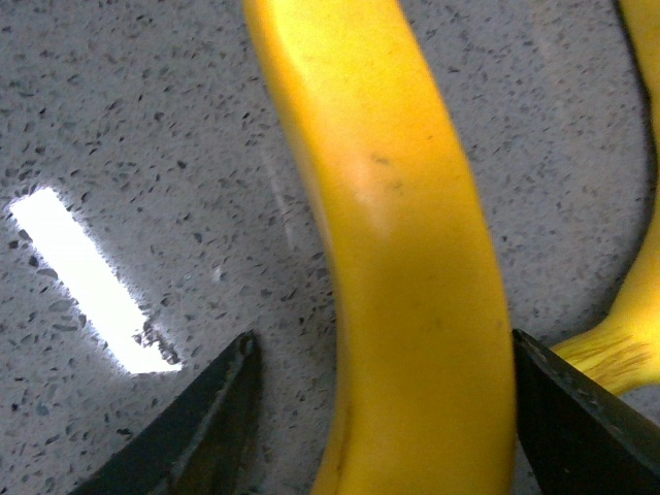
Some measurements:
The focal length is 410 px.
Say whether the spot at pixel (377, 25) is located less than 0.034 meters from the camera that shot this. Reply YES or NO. NO.
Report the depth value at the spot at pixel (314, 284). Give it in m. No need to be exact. 0.11 meters.
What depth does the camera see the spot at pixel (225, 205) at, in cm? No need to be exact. 11 centimeters.
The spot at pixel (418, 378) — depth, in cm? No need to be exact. 7 centimeters.
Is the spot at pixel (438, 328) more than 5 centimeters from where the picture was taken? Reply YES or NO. YES.
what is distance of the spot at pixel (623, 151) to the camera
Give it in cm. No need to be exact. 14 centimeters.
